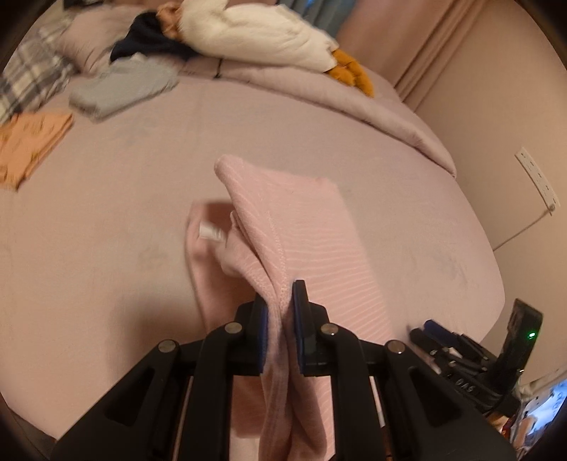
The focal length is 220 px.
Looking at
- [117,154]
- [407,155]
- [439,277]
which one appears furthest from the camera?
[407,155]

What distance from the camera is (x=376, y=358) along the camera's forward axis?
64 mm

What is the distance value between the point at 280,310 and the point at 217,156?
265 mm

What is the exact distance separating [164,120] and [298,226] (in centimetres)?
31.3

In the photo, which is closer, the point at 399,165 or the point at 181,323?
the point at 181,323

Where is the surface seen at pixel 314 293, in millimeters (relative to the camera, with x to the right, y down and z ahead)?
(24, 47, 168)

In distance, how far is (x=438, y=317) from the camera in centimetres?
28.2

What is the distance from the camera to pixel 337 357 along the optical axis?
0.199 feet

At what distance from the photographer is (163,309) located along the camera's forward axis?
0.546 ft

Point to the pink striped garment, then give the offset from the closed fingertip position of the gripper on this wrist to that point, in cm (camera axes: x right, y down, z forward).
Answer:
[301,240], offset (1.5, -2.8, 5.6)

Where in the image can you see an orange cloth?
(32, 141)

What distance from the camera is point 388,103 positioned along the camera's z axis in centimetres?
77.4

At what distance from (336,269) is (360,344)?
12.7 cm

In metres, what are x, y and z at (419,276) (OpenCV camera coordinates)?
(0.231, 0.073, 0.315)

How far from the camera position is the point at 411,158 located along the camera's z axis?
2.060 feet

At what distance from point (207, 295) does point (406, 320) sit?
262 millimetres

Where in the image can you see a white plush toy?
(262, 39)

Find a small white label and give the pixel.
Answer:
[212, 231]

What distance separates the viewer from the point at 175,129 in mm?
299

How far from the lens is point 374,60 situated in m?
1.013

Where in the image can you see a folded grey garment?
(124, 88)

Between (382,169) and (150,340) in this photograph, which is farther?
(382,169)

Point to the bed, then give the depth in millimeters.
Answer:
(106, 219), 183 millimeters
